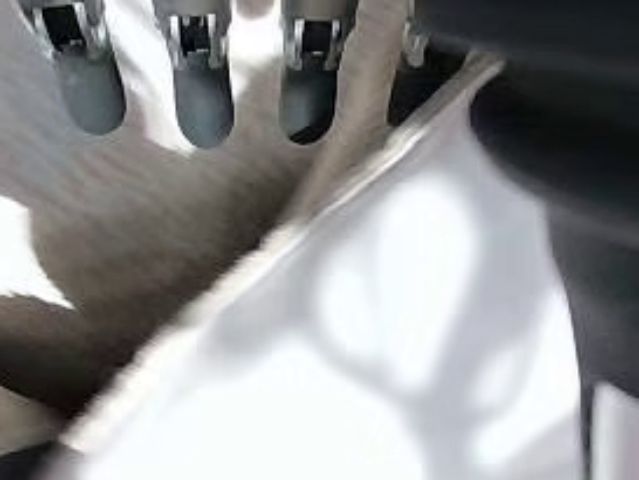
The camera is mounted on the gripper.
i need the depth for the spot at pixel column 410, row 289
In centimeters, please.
20 centimeters.
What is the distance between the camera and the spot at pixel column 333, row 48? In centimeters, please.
17 centimeters.
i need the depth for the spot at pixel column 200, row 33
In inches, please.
7 inches.
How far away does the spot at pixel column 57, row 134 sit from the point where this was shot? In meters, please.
0.28 meters.
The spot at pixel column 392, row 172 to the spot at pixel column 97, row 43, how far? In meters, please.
0.08 meters.
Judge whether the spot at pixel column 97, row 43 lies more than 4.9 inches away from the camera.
Yes.
